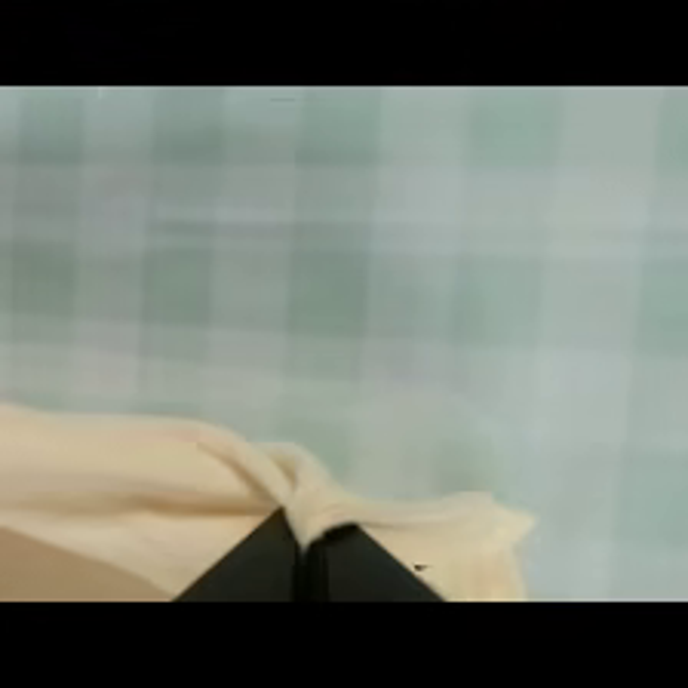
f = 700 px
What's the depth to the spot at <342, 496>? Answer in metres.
Around 0.338 metres.
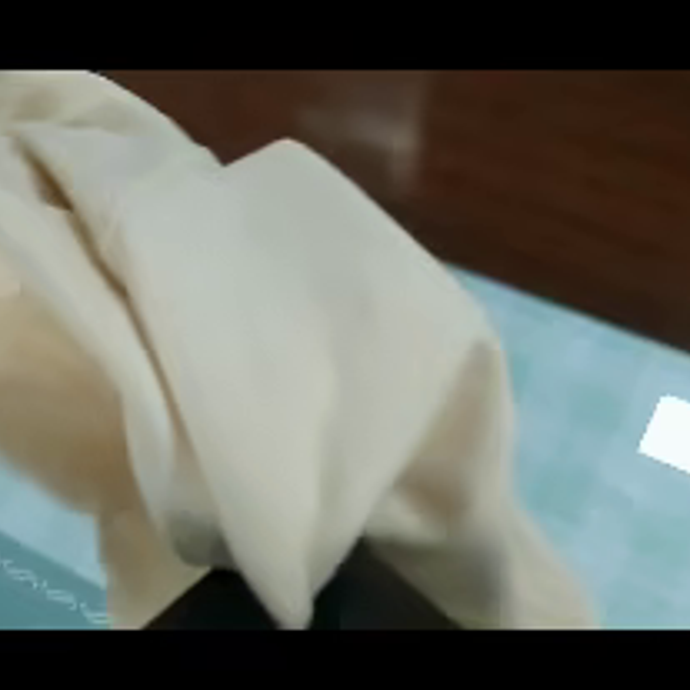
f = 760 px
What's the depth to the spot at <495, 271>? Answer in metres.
Around 0.644 metres.
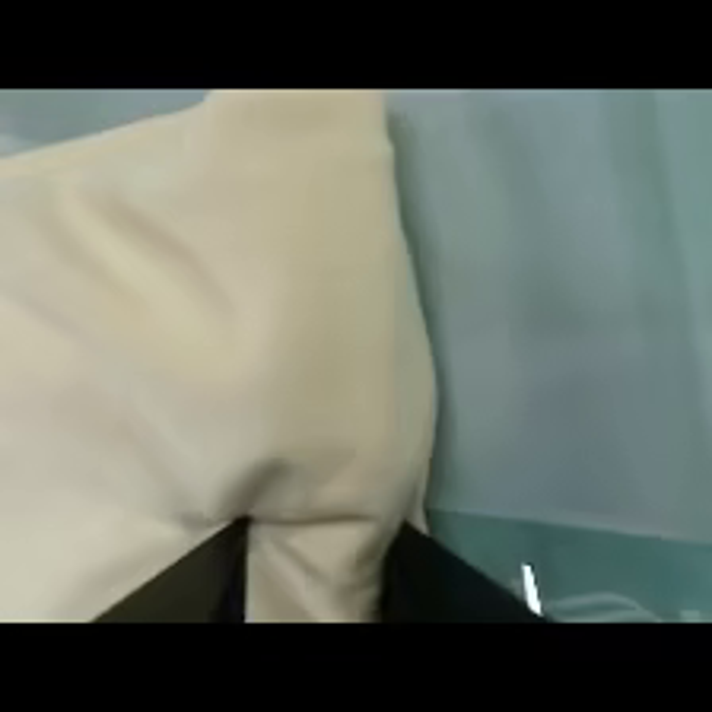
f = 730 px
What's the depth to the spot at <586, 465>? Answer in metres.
Around 0.136 metres.
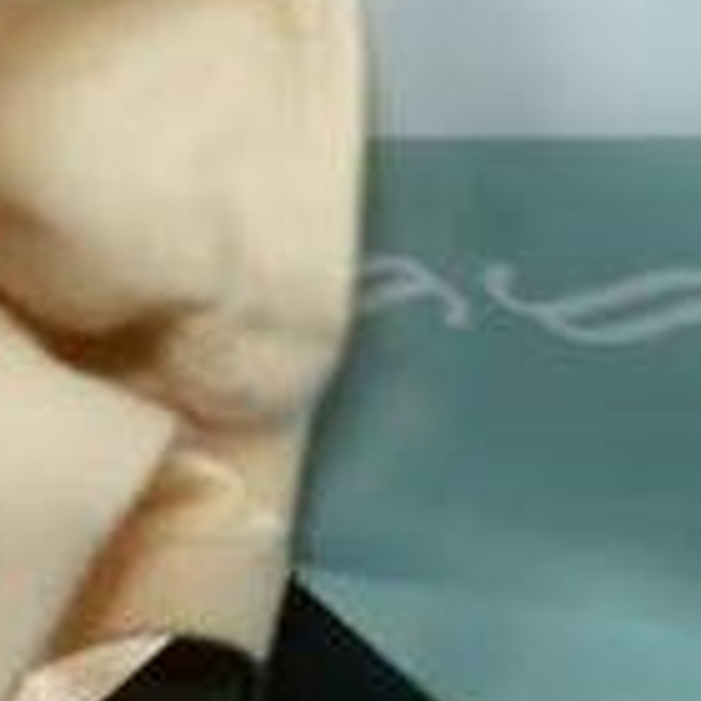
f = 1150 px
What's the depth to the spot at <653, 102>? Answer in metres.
Around 0.123 metres.
